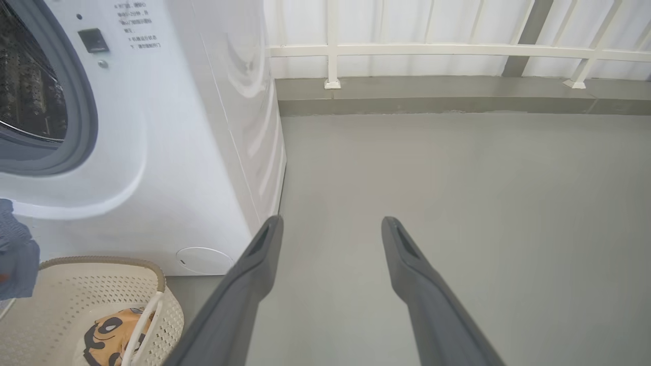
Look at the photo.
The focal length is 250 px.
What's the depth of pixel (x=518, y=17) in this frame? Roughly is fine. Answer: 40in
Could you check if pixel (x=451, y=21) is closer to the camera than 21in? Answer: nope
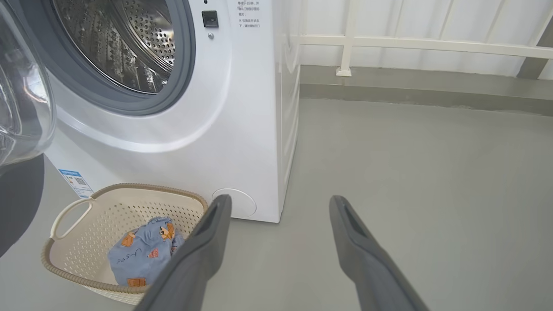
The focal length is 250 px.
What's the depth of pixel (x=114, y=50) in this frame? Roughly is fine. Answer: 24in
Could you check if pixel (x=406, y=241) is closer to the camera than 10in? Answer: nope
